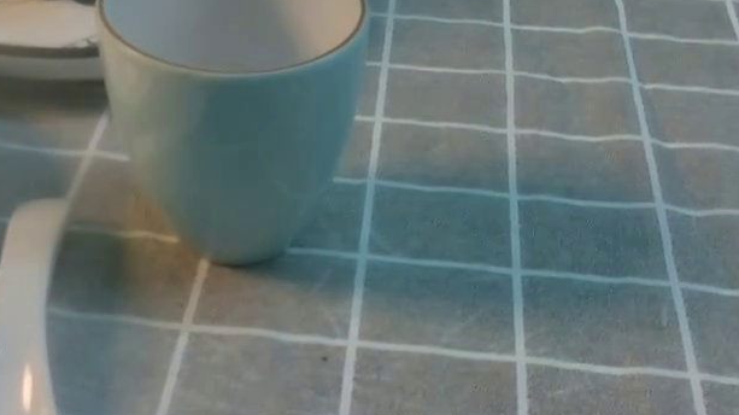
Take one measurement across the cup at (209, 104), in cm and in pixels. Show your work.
Physical span ≈ 6.8 cm
Opposite edges: (110, 104), (357, 104)
Apparent span = 357 − 110 = 247 px
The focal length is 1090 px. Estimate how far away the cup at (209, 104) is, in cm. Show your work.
Depth = focal length × physical span / apparent span = 1090 × 6.8 / 247 = 30.0 cm
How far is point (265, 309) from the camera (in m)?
0.32
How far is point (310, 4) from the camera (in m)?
0.33
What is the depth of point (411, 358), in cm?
31.2
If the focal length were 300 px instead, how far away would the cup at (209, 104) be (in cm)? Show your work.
Depth = focal length × physical span / apparent span = 300 × 6.8 / 247 = 8.3 cm
